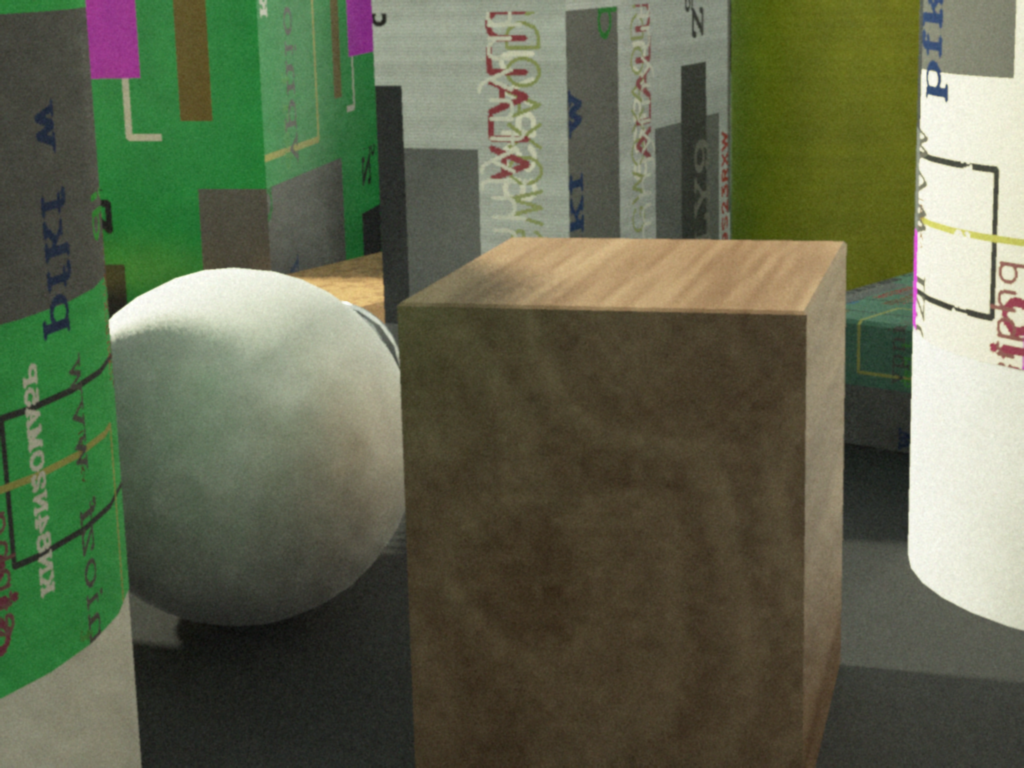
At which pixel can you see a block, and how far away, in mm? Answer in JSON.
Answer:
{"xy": [625, 503], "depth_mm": 218}

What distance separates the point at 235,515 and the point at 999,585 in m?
0.116

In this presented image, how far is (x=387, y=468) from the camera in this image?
0.915 feet

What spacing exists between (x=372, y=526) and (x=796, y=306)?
9.2 cm

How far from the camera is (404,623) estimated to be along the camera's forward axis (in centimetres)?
29.3

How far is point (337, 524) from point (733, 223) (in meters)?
0.250

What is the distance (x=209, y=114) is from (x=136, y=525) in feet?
0.509

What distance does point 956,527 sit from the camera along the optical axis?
293 millimetres

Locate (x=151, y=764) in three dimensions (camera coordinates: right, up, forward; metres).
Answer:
(-0.047, -0.049, 0.243)

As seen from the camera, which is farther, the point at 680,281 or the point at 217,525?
the point at 217,525

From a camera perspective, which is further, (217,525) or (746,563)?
(217,525)

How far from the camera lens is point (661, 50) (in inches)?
14.34

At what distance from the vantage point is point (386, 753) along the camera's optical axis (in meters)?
0.245

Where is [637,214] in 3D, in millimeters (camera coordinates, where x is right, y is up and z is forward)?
(24, 32, 359)

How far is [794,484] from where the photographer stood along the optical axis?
213mm

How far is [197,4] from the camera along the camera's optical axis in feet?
1.305

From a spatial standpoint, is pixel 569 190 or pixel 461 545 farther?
pixel 569 190

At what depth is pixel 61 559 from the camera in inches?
6.59
